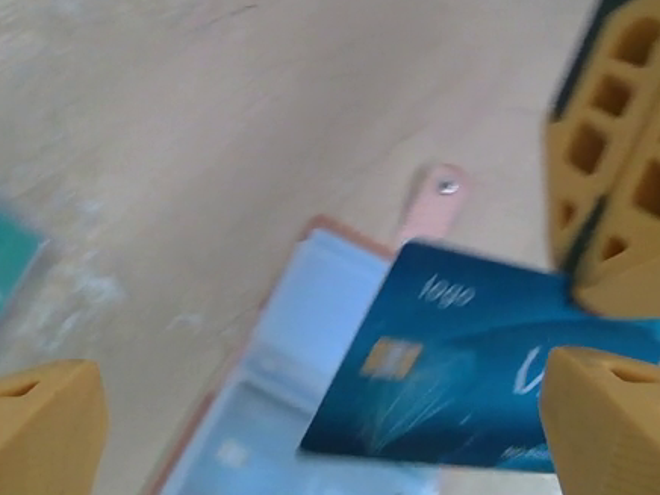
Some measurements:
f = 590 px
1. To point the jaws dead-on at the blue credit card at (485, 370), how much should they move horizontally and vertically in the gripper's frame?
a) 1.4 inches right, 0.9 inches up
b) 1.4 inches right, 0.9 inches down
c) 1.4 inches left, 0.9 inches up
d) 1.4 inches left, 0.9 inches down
b)
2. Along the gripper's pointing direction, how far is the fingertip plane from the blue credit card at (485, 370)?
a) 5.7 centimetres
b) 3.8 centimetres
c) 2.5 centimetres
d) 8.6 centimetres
c)
